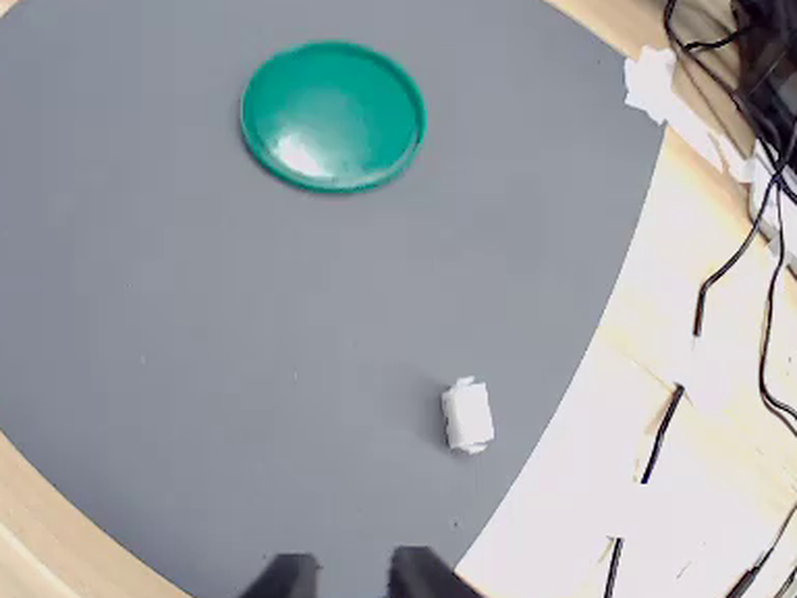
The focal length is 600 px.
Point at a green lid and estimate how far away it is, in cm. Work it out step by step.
Pixel: (333, 121)
Endpoints: (241, 116), (424, 116)
Size in the image = 424 - 241 = 183 px
Real size ~ 8.6 cm
Depth = focal length * real size / size in the image = 600 * 8.6 / 183 = 28.2 cm
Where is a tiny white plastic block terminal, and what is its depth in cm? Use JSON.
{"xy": [468, 412], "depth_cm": 21.0}
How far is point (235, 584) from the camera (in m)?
0.191
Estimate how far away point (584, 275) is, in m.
0.261
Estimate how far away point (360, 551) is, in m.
0.203
